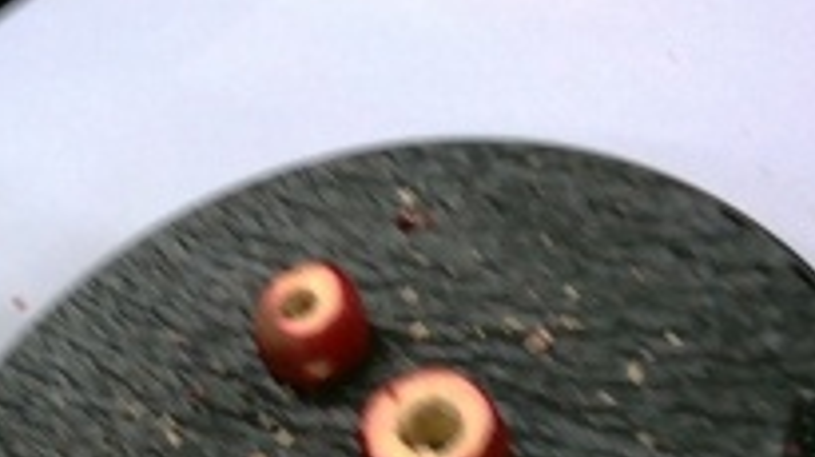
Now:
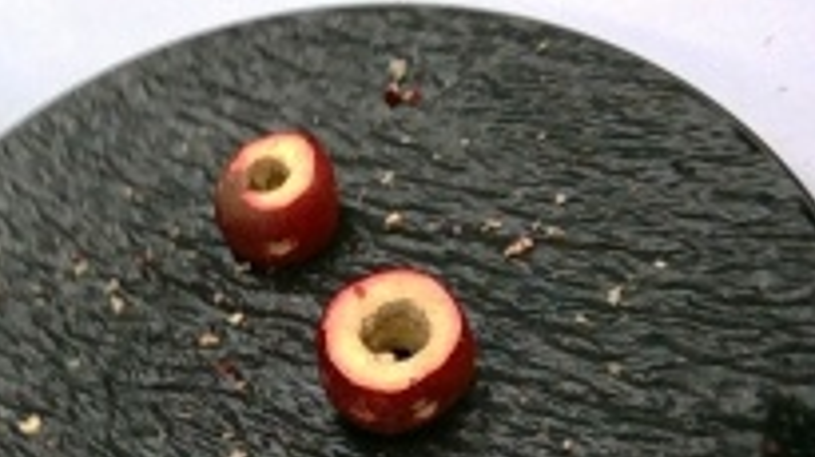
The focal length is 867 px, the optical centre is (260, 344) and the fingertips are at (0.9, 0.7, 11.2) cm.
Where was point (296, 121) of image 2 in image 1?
[320, 255]
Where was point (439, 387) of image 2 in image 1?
out of view
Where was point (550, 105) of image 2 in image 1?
[550, 212]
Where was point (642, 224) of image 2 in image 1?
[650, 305]
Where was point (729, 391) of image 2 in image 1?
[758, 446]
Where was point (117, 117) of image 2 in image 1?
[158, 272]
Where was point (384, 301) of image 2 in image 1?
[415, 399]
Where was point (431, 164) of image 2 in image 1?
[448, 278]
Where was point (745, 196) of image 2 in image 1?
[743, 268]
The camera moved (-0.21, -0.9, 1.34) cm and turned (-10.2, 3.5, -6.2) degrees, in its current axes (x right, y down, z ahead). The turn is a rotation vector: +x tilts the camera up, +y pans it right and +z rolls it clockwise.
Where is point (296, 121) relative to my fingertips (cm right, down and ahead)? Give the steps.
Match in image 1: (320, 255)
Lens distortion: small
Corrected for the turn = (320, 255) rotated by (10.2, -3.5, 6.2) degrees = (286, 100)
Parallax in y = 100 - 121 = -21 px
Pixels from centre = 100 - 344 = -244 px
Depth = (focal length × move down - pixels from centre × move ahead) / parallax = (867 × (-0.9) - (-244) × 1.34) / (-21) = (-780.3 - (-326.96)) / (-21) = -453.34 / (-21) = 21.6 cm
Right of the camera = (x - centre x) × depth / focal length = (296 - 260) × 21.6 / 867 = 0.9 cm
Down from the camera = (y - centre y) × depth / focal length = (121 - 344) × 21.6 / 867 = -5.6 cm
Offset = (right, down, depth) - fingertips = (0.9, -5.6, 21.6) - (0.9, 0.7, 11.2) = (0.0, -6.3, 10.4) cm
Between the fingers? no
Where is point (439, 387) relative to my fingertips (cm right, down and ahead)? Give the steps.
Match in image 1: out of view, so can't triangulate
Depth by eye ≈ 15.6 cm
Right of the camera = (x - centre x) × depth / focal length = (439 - 260) × 15.6 / 867 = 3.2 cm
Down from the camera = (y - centre y) × depth / focal length = (387 - 344) × 15.6 / 867 = 0.8 cm
Offset = (right, down, depth) - fingertips = (3.2, 0.8, 15.6) - (0.9, 0.7, 11.2) = (2.3, 0.1, 4.4) cm
Between the fingers? no
